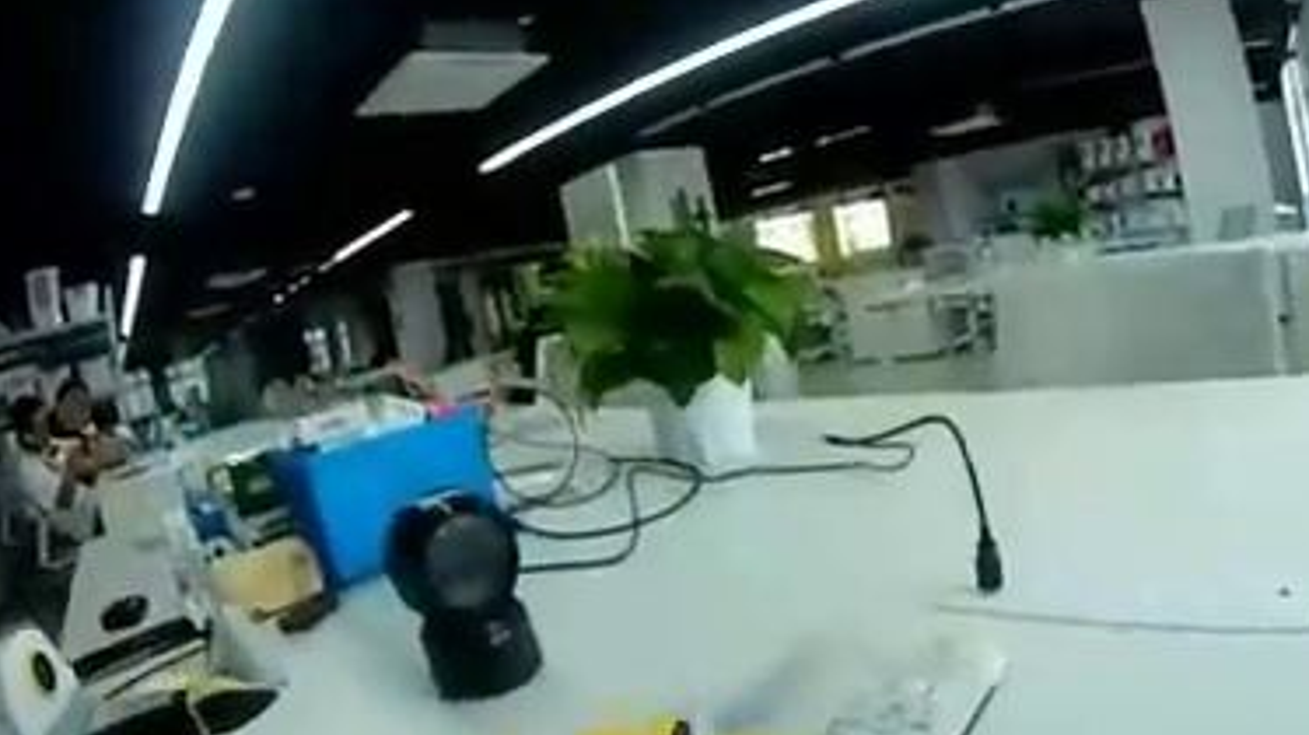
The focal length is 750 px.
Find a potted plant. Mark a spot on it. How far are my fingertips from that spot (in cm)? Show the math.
Where the fingertips would meet: at (792, 678), depth ≈ 12.8 cm
Potted plant: at (680, 313), depth ≈ 89.2 cm
Ahead = object depth - fingertip depth = 89.2 - 12.8 = 76.4 cm
Right of the fingertips ≈ -7.1 cm
Down from the fingertips ≈ -13.0 cm
Total distance = √(ahead² + right² + down²) = √(76.4² + (-7.1)² + (-13.0)²) = 77.8 cm
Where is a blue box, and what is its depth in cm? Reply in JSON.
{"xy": [355, 488], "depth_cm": 70.5}
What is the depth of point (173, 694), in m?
0.298
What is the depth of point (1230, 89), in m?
3.998
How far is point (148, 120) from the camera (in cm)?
321.1
